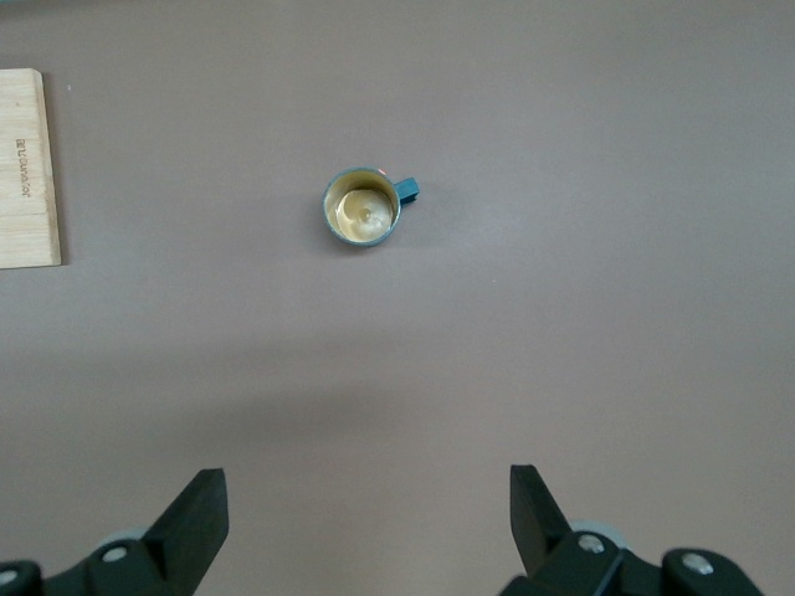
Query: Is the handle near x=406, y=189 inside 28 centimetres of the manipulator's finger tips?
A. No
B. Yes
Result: A
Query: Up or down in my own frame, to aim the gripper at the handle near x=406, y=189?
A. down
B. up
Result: B
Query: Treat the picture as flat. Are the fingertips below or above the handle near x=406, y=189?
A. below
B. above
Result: A
